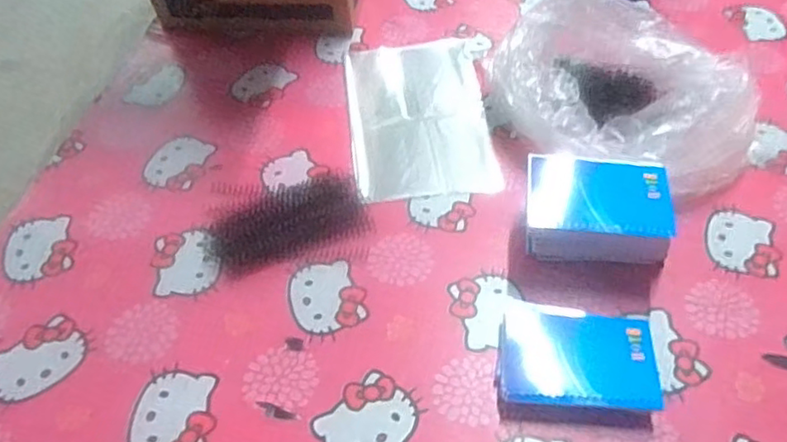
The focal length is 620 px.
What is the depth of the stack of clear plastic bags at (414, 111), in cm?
78.5
